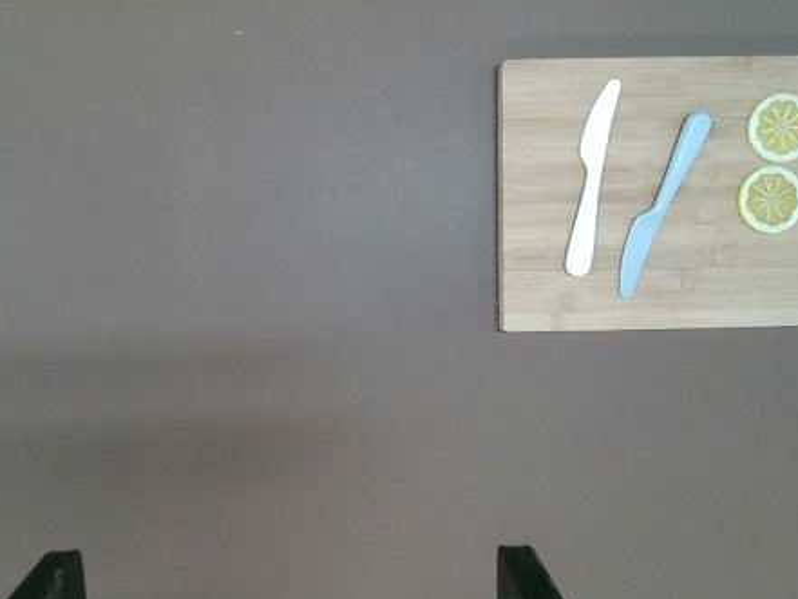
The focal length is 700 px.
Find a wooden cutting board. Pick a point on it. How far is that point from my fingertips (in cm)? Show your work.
Where the fingertips would meet: pixel (291, 560), depth ≈ 16.4 cm
Wooden cutting board: pixel (713, 274), depth ≈ 62.3 cm
Ahead = object depth − fingertip depth = 62.3 − 16.4 = 45.9 cm
Right of the fingertips ≈ 34.8 cm
Down from the fingertips ≈ -8.7 cm
Straight-line distance = √(ahead² + right² + down²) = √(45.9² + 34.8² + (-8.7)²) = 58.3 cm
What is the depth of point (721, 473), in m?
0.65
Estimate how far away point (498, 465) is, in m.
0.65
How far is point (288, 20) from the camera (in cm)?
61.4
